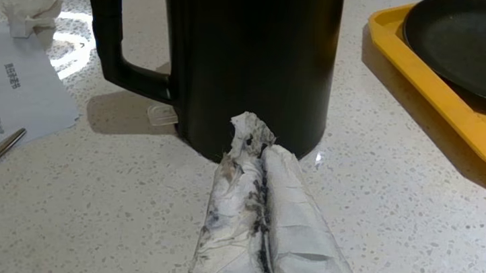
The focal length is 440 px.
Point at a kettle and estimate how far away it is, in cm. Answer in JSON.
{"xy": [250, 38], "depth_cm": 28.2}
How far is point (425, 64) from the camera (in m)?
0.414
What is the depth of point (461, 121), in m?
0.365
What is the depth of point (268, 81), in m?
0.306
